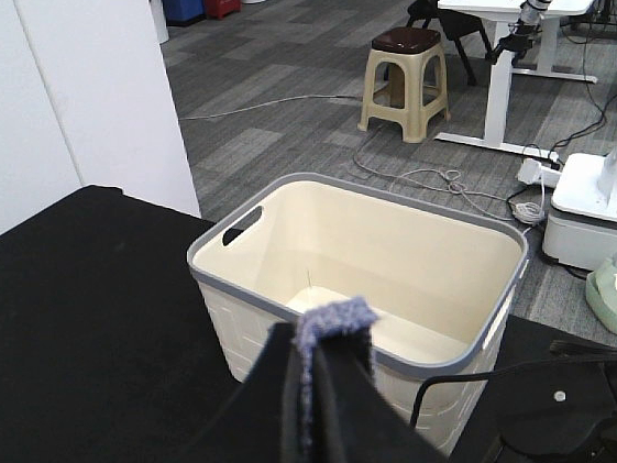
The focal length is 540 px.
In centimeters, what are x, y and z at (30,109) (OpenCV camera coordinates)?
(-59.1, -26.0, 115.0)

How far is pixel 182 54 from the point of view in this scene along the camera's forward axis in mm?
4674

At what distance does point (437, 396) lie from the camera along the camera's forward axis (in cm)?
53.8

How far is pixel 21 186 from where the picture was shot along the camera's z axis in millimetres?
1166

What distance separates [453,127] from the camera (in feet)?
10.377

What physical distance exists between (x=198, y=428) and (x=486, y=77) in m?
3.529

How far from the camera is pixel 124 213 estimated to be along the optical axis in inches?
44.70

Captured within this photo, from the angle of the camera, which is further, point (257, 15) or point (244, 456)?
point (257, 15)

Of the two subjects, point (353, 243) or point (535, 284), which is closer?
point (353, 243)

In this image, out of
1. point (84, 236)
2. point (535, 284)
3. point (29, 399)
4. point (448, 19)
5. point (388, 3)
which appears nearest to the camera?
point (29, 399)

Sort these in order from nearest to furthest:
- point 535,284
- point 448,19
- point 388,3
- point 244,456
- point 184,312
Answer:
point 244,456 → point 184,312 → point 535,284 → point 448,19 → point 388,3

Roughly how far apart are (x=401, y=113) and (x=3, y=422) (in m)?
2.635

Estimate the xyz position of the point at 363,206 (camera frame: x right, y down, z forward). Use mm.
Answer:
(80, -37, 785)

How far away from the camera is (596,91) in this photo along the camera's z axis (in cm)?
339.2

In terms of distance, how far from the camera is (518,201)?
8.229 ft

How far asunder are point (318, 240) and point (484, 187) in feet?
6.414

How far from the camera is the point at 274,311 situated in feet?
1.962

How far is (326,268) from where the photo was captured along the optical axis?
0.876 metres

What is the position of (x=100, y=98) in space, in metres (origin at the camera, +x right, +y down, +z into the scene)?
(-0.509, -0.326, 1.324)

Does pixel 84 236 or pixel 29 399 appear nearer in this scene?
pixel 29 399

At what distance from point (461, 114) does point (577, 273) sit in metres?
1.458

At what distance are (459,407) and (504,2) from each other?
84.24 inches

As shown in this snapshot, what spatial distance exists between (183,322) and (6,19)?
71.7 centimetres
